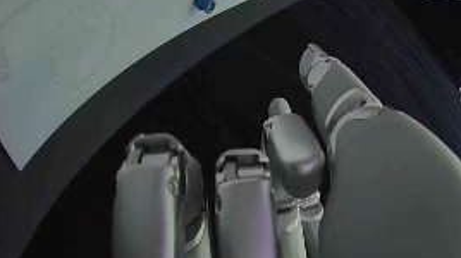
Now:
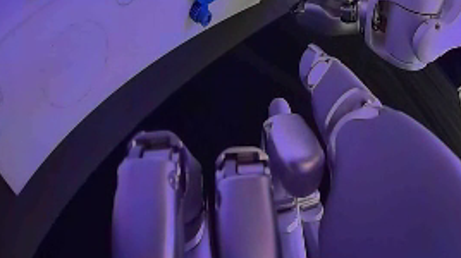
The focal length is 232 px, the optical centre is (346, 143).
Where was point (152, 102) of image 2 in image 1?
[154, 87]
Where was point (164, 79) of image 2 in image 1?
[167, 65]
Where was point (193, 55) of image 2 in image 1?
[196, 43]
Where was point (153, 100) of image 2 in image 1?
[156, 85]
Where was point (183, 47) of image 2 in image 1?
[186, 34]
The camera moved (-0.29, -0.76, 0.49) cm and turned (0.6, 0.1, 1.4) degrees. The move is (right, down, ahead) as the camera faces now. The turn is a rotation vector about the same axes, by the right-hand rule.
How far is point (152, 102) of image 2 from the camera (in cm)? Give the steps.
Match in image 1: (154, 87)
Lens distortion: too large to triangulate
Depth by eye ≈ 23.9 cm
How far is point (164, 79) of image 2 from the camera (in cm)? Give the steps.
Match in image 1: (167, 65)
Lens distortion: too large to triangulate
Depth by eye ≈ 24.1 cm
